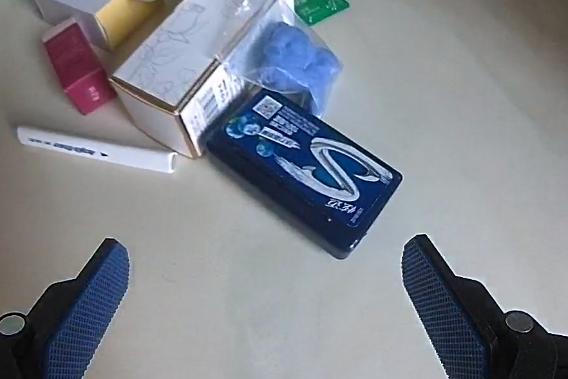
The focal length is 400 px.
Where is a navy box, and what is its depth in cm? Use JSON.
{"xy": [304, 169], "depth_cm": 18.7}
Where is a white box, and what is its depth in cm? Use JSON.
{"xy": [175, 87], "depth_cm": 18.3}
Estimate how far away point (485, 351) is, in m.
0.063
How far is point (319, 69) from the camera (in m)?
0.207
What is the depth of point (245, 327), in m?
0.172
